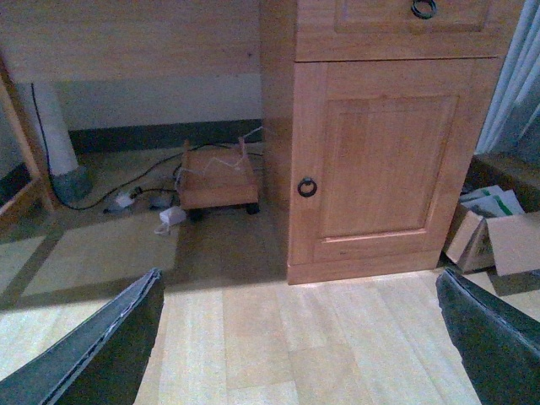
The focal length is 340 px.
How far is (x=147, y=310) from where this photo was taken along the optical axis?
8.8 cm

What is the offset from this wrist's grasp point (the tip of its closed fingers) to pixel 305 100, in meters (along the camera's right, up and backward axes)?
(0.056, 0.217, -0.516)

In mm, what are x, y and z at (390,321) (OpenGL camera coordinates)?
(277, -265, -773)

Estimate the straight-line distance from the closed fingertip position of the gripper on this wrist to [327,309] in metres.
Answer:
0.751

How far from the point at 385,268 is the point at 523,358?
2.682ft

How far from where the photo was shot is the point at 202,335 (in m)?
0.739

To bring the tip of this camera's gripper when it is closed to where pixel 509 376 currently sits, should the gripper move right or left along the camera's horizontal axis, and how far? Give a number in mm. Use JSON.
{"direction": "right", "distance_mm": 46}

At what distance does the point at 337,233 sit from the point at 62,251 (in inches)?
32.67

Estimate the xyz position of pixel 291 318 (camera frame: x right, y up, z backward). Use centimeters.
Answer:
(4.9, -26.0, -77.9)

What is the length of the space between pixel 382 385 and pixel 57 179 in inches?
51.19

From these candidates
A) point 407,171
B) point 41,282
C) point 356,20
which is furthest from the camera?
point 41,282

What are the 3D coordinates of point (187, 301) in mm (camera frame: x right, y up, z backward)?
(-204, -235, -827)

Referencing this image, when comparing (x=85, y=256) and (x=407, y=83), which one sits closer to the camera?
(x=407, y=83)

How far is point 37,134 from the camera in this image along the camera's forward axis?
1148 mm

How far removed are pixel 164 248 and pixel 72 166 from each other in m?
0.611

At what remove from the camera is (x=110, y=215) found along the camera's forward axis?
1177mm

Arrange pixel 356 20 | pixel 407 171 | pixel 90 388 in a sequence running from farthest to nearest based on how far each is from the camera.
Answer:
pixel 407 171, pixel 356 20, pixel 90 388

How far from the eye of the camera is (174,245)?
40.39 inches

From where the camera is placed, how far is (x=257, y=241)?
1031 millimetres

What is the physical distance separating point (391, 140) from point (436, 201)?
19.8cm

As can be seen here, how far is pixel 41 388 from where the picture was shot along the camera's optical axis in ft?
0.193

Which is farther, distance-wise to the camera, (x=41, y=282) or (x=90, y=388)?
(x=41, y=282)

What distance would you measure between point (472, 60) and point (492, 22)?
64 mm

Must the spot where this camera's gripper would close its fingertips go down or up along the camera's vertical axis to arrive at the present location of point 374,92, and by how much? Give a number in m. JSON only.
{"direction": "up", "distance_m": 0.234}

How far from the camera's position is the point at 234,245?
3.339 ft

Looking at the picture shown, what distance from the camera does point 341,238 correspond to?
774 mm
